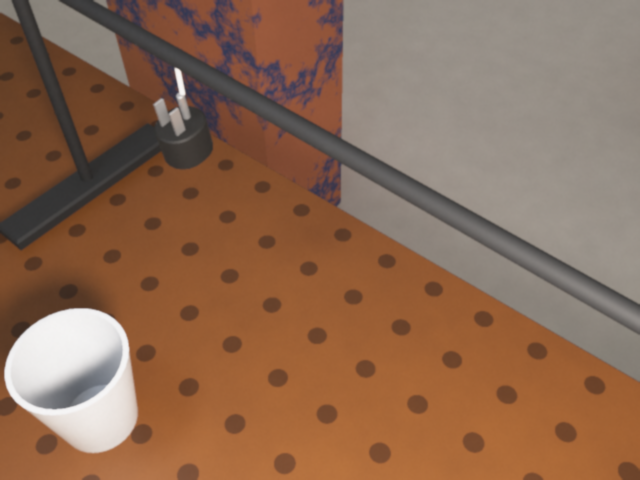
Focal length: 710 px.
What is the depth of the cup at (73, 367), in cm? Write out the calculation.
Actual span ≈ 8.9 cm
Edges: (27, 331), (136, 417)
Apparent span = sqrt((136 - 27)^2 + (417 - 331)^2) = 139 px
Distance from the camera = focal length * actual span / apparent span = 710 * 8.9 / 139 = 45.5 cm
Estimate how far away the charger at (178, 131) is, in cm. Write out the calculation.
Actual span ≈ 3.0 cm
Edges: (157, 139), (206, 123)
Apparent span = sqrt((206 - 157)^2 + (139 - 123)^2) = 52 px
Distance from the camera = focal length * actual span / apparent span = 710 * 3.0 / 52 = 41.0 cm
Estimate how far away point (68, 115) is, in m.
0.544
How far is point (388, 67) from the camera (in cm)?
221.5
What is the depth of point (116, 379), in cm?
40.5
